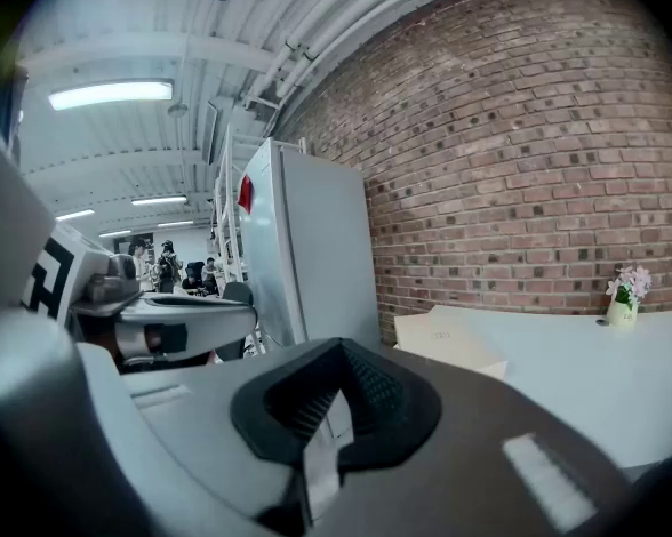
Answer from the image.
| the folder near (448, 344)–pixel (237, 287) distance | 81.2 cm |
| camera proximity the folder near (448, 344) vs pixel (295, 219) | The folder near (448, 344) |
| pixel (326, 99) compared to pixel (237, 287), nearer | Pixel (237, 287) |
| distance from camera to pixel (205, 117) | 127.7 cm |
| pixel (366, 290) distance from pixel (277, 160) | 72.7 cm |
